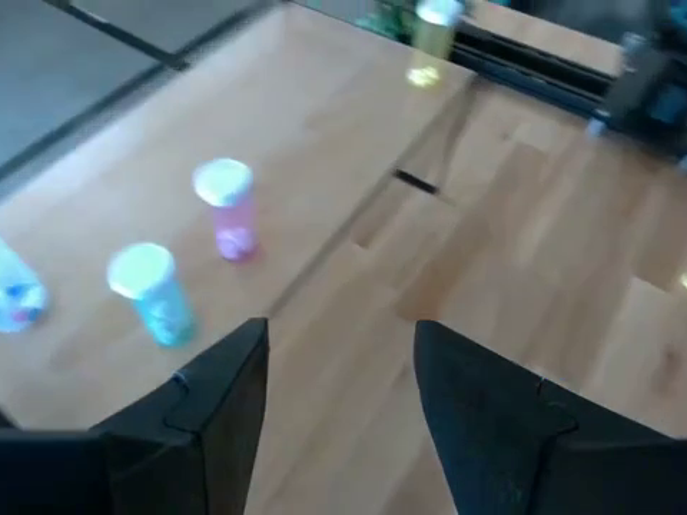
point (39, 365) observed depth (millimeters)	232
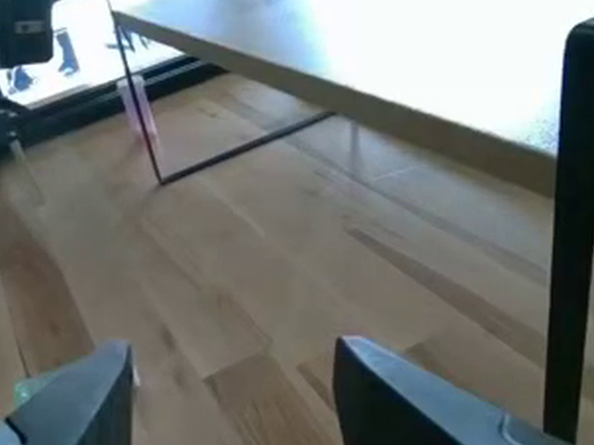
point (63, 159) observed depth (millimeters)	623
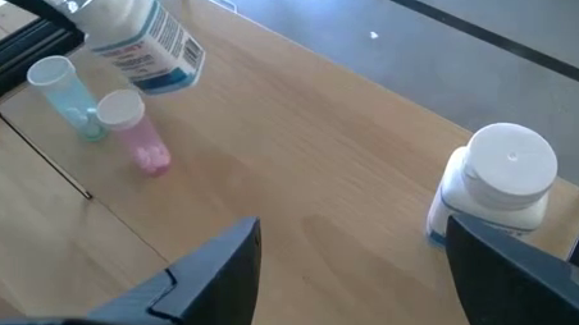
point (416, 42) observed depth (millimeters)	1697
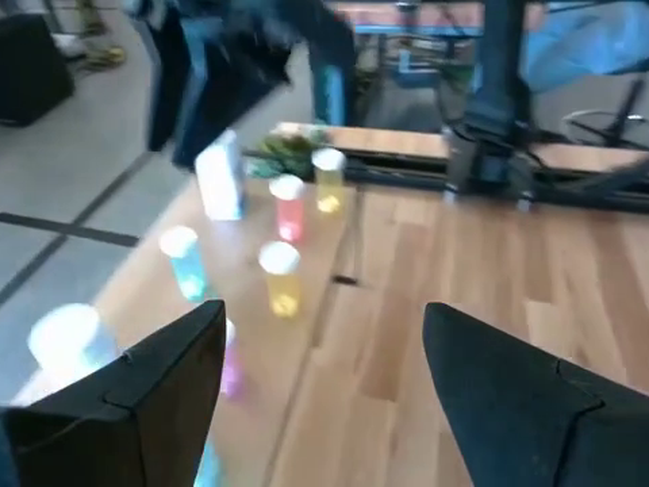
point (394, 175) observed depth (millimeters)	727
